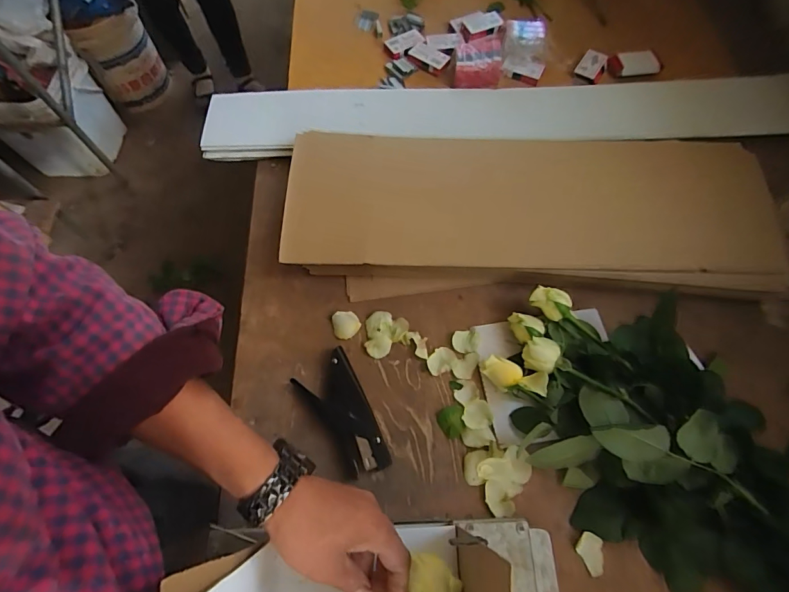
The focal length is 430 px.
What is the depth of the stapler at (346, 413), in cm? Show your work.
Endpoints: (327, 359), (389, 466)
Real span ≈ 15.0 cm
Span in the image = √((389 − 327)² + (466 − 359)²) = 124 px
Depth = focal length × real span / span in the image = 430 × 15.0 / 124 = 52.0 cm
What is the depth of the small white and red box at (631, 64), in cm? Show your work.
Endpoints: (607, 67), (660, 63)
Real span ≈ 9.5 cm
Span in the image = √((660 − 607)² + (67 − 63)²) = 53 px
Depth = focal length × real span / span in the image = 430 × 9.5 / 53 = 77.1 cm
